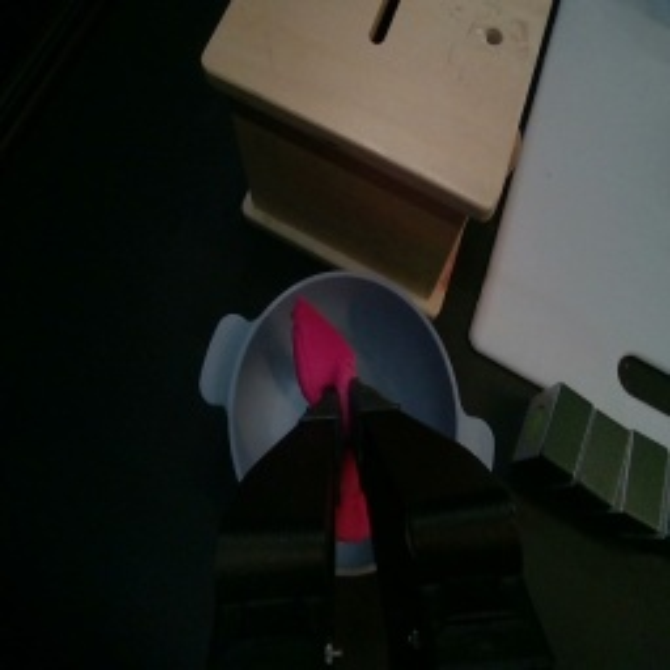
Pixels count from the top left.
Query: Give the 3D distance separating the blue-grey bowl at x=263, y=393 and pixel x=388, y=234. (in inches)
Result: 4.5 inches
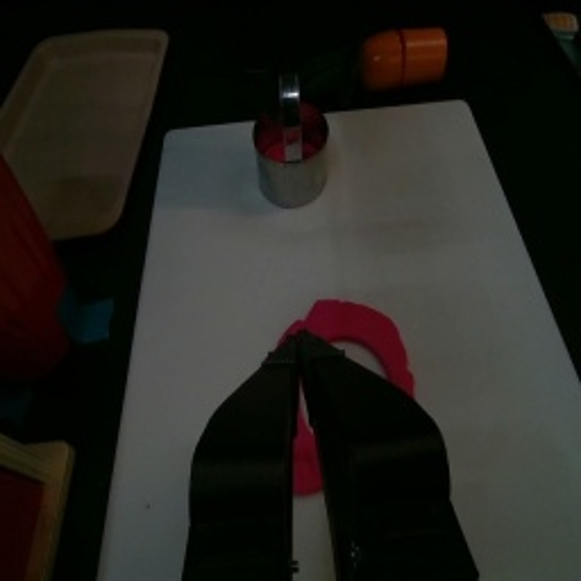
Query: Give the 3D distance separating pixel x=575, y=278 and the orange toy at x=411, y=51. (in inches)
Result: 8.1 inches
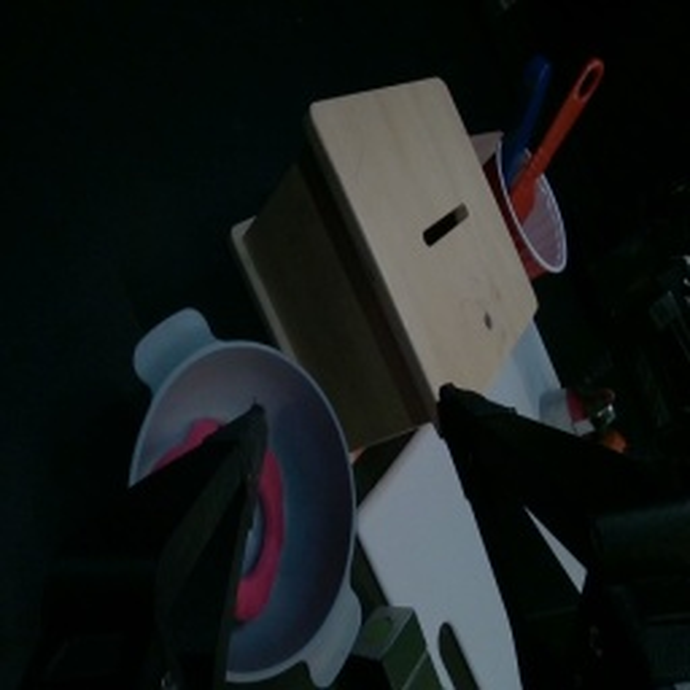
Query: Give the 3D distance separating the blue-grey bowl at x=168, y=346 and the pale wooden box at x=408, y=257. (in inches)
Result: 5.7 inches
